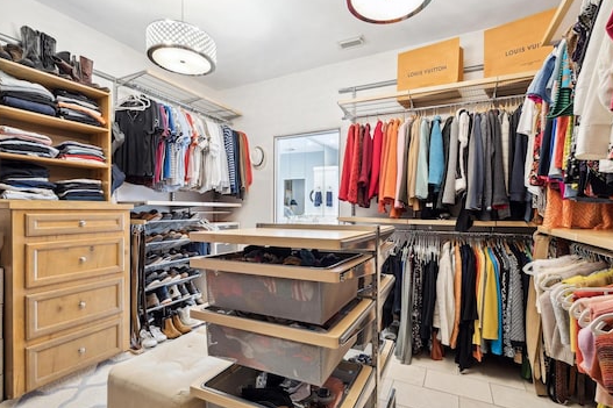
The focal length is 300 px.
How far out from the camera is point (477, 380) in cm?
196

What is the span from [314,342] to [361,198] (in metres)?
1.95

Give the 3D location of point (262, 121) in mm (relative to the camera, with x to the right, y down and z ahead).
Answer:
(-540, -1029, 3838)

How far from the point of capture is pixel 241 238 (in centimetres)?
98

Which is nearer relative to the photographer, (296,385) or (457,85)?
(296,385)

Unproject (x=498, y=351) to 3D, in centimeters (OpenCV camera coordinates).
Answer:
(132, 101, 196)

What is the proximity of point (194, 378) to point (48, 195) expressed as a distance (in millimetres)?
1751

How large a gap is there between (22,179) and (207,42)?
1.50 meters

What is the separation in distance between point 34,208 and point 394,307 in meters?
2.52

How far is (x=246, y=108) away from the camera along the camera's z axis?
3.96m

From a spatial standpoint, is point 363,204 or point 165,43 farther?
point 363,204

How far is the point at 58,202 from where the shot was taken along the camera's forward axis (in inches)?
78.2

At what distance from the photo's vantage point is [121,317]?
230cm

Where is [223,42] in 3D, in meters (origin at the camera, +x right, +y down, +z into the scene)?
(-0.79, -1.56, 3.01)

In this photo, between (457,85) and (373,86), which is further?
(373,86)

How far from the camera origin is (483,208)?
2.10 m

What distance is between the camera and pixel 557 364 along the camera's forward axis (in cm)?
169

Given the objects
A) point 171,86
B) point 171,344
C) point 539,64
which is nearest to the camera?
point 171,344

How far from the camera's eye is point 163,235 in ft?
9.49

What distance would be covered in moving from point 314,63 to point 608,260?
3032 millimetres

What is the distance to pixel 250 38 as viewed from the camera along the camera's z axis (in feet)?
9.62

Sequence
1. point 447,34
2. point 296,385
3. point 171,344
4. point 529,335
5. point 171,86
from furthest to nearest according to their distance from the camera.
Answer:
point 171,86 > point 447,34 > point 529,335 > point 171,344 > point 296,385

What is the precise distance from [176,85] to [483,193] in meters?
2.94
